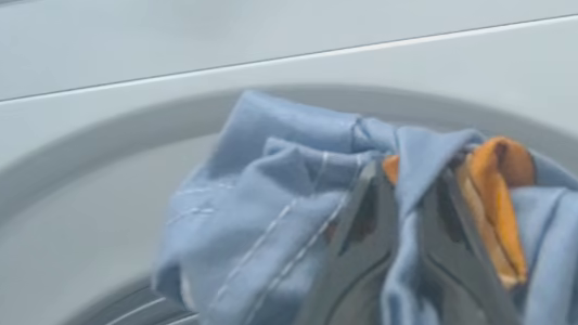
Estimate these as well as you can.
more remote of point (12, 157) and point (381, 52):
point (12, 157)
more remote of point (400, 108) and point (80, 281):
point (80, 281)
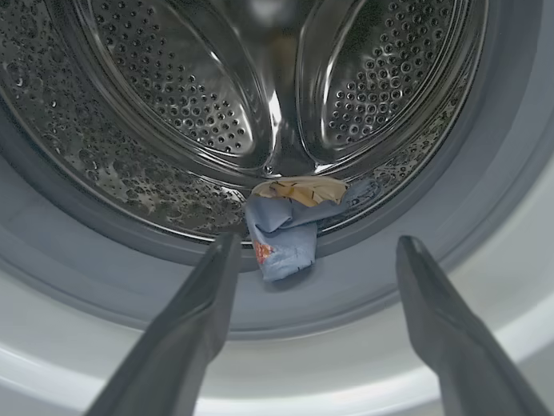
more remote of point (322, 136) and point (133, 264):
point (322, 136)
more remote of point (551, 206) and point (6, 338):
point (6, 338)
